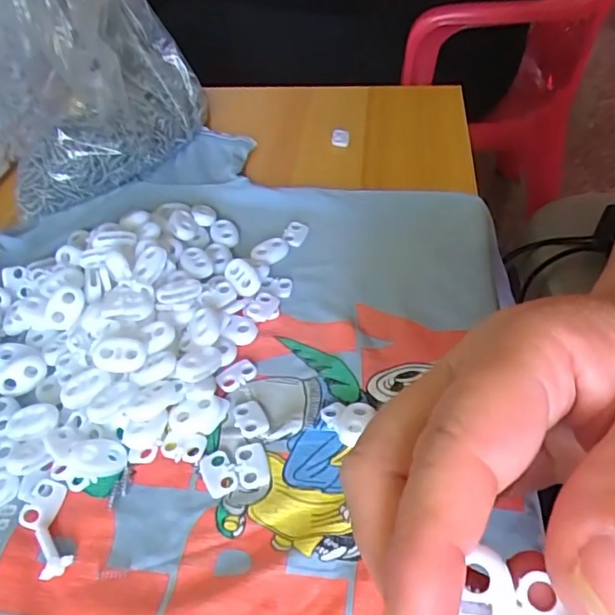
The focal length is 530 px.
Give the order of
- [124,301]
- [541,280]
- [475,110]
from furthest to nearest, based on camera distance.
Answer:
1. [475,110]
2. [541,280]
3. [124,301]

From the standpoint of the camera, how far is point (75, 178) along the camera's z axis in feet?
1.083

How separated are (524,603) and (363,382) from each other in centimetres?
14.0

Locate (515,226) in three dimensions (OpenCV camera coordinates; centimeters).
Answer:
(43.4, -17.0, 111.1)

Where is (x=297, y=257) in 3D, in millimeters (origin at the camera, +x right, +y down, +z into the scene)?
(-6, -28, 298)

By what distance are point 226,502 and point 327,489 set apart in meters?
0.040

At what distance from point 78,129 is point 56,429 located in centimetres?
20.0

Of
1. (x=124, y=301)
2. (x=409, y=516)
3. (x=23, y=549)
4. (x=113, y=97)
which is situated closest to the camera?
(x=409, y=516)

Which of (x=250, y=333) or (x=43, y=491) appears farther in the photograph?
(x=250, y=333)

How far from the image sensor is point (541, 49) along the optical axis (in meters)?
0.764

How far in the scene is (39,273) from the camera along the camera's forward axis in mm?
278

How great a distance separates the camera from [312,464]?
8.45 inches

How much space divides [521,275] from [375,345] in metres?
0.494

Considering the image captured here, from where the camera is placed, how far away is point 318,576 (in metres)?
0.185

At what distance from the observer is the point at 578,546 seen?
9.4cm

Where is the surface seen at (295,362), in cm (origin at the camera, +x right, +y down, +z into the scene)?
(-0.6, 2.6, 25.1)

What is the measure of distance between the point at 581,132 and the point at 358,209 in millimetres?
1240

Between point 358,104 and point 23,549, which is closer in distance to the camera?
point 23,549

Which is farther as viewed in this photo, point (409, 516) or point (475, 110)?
point (475, 110)

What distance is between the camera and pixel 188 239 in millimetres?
301

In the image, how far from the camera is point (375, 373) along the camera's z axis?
0.789 feet

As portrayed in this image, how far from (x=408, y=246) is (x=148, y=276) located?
142mm

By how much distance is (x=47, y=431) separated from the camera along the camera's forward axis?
22.2 centimetres
